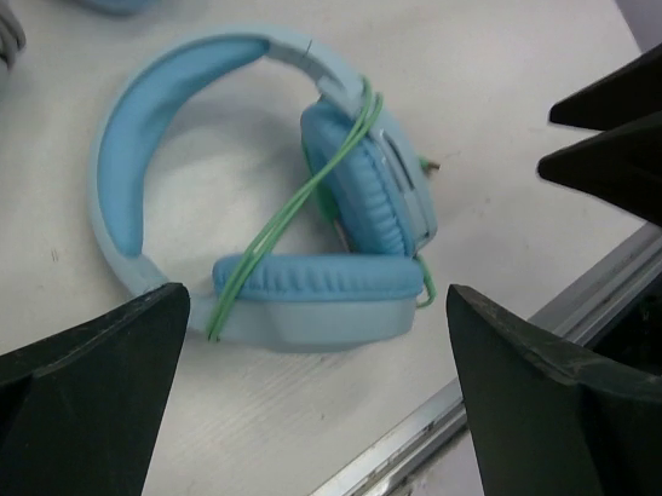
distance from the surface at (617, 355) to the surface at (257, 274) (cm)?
Somewhere around 37.2 centimeters.

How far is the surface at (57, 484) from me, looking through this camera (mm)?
83 millimeters or so.

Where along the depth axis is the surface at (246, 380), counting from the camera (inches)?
The surface at (246, 380) sits about 11.9 inches away.

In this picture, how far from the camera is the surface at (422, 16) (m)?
About 0.422 meters.

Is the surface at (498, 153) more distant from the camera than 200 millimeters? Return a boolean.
true

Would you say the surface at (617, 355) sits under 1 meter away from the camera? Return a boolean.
true

